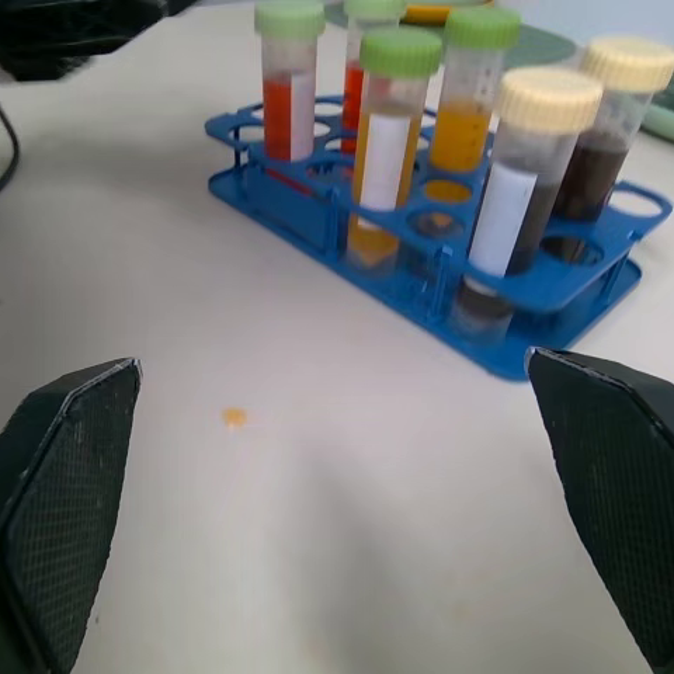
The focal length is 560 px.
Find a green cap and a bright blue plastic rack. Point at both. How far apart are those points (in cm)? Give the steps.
Green cap: pixel (393, 52), depth ≈ 21.8 cm
Bright blue plastic rack: pixel (299, 200), depth ≈ 30.1 cm
Gap in the image plane ≈ 5.2 cm
Depth gap = 30.1 - 21.8 = 8.3 cm
Total distance = √(gap in the image plane² + depth gap²) = √(5.2² + 8.3²) = 9.8 cm
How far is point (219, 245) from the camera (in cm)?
32.5
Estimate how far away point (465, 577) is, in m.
0.180
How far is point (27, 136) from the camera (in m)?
0.424
